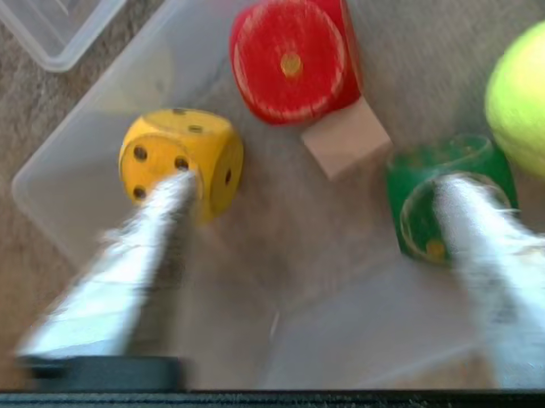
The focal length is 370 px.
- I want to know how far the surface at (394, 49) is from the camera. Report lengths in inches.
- 7.8 inches.
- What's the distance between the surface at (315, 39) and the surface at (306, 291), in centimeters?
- 17.4 centimeters.
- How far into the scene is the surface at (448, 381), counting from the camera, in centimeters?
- 25.8 centimeters.
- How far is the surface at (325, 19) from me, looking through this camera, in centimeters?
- 15.2 centimeters.
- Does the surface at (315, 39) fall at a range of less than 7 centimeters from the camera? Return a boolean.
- False
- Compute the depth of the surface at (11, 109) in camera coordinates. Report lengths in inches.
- 11.3 inches.
